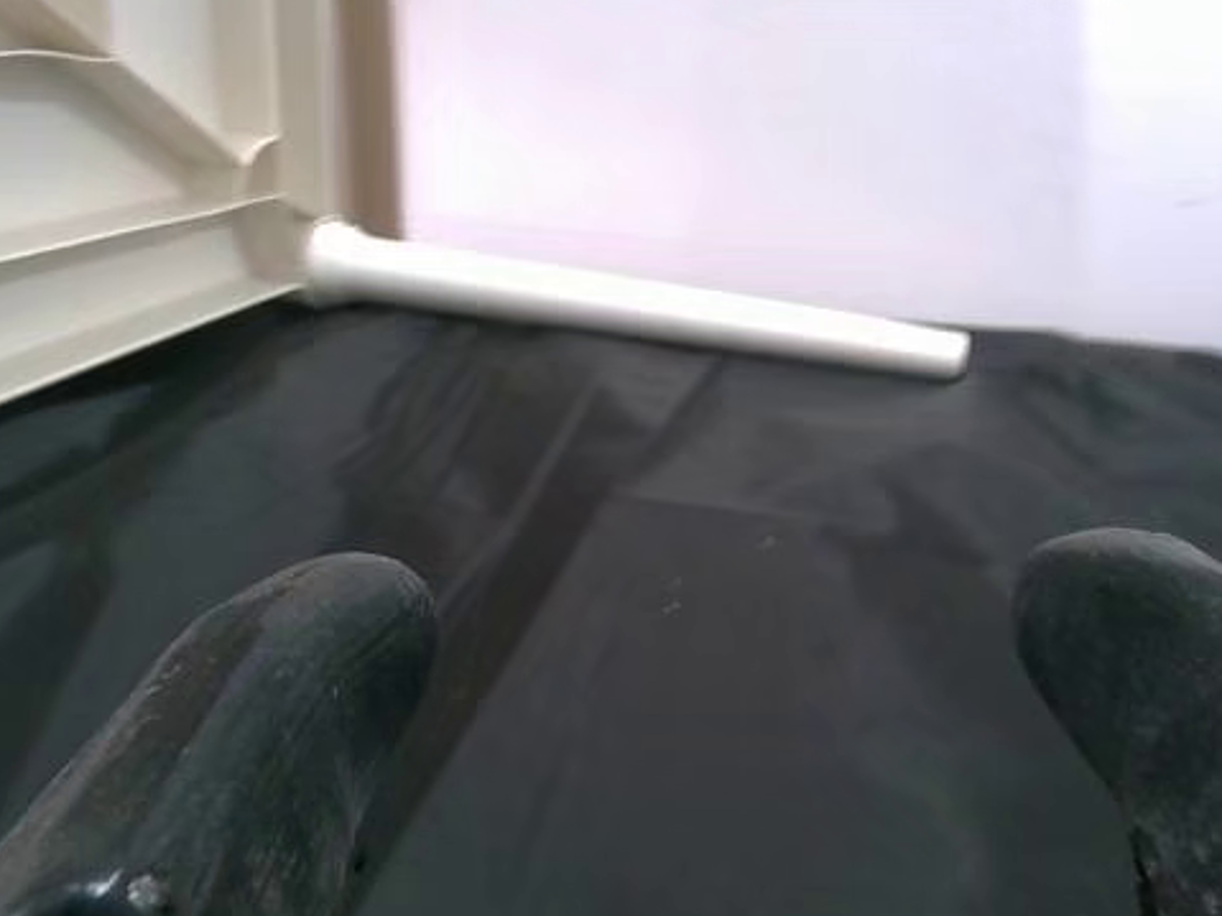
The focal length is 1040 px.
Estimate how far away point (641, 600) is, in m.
0.309
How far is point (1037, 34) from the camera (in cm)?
57.6
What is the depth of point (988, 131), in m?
0.598
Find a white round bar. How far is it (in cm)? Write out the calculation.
Location: (353, 264)
Edge pixels: (308, 260), (966, 338)
Apparent size = √((966 - 308)² + (338 - 260)²) = 663 px
True size ≈ 35.8 cm
Depth = focal length · true size / apparent size = 1040 · 35.8 / 663 = 56.2 cm
